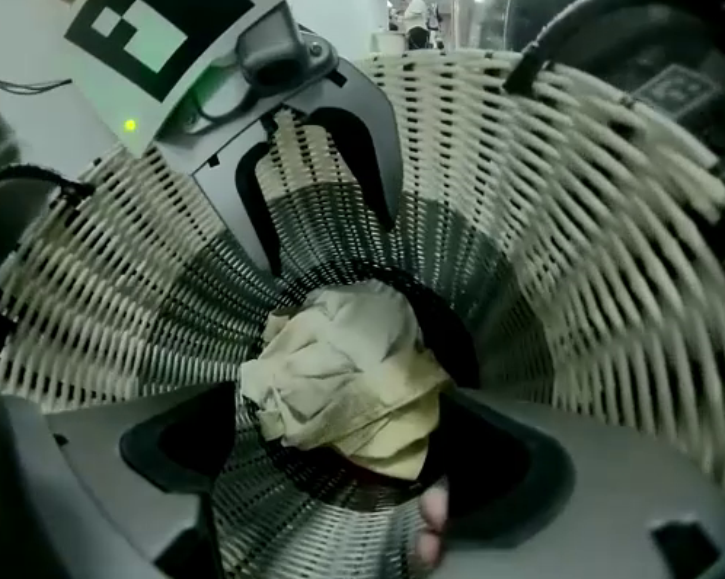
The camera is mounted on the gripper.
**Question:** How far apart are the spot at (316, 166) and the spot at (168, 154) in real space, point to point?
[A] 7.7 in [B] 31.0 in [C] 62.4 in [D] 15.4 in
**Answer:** A

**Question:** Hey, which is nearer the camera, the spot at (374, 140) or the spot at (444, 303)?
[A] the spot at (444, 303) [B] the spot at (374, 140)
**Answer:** B

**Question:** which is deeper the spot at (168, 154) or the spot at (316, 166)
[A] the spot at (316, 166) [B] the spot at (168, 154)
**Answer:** A

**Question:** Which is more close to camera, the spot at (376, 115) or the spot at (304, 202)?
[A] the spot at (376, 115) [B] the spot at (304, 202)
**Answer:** A

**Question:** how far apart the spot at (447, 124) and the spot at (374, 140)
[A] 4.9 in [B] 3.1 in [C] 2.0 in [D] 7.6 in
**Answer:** B

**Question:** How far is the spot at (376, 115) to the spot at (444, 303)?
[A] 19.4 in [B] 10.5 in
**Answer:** B

